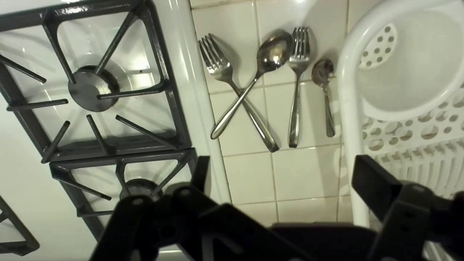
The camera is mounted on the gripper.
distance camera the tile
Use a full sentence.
The estimated depth of the tile from the camera is 47.1 centimetres.

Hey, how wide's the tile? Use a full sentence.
The true width of the tile is 8.0 centimetres.

